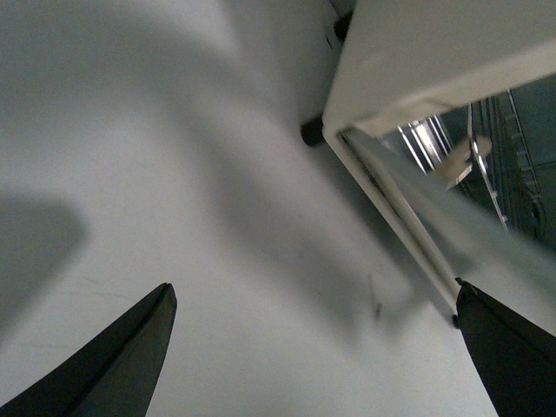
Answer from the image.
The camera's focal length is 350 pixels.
in the picture how much farther away the spot at <288, 135> is than the spot at <499, 402>

Roughly 0.136 m.

in the picture how much farther away the spot at <414, 339> is than the spot at <150, 69>

Roughly 0.141 m.

in the picture how much farther away the spot at <294, 91> is than the spot at <210, 21>

Roughly 0.046 m.

Work out how far the spot at <321, 354> is from the camera's viewpoint.

Roughly 0.192 m from the viewpoint.

Between the spot at <288, 135> and the spot at <321, 354>, what's the distance?

Approximately 0.132 m.

